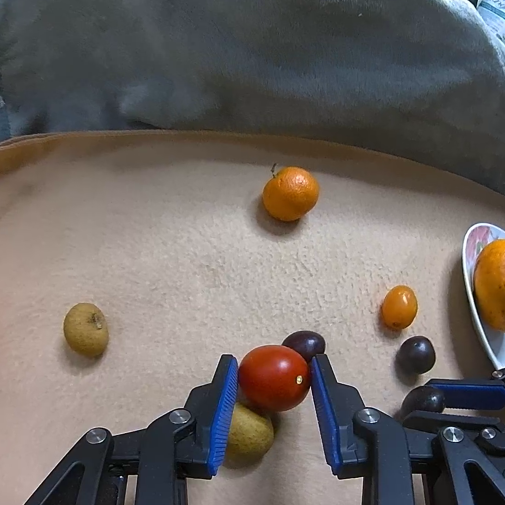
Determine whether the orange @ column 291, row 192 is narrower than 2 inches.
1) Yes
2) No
1)
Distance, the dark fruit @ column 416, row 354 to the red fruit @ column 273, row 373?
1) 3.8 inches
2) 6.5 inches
1)
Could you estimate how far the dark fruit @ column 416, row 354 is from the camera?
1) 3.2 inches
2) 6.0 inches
2)
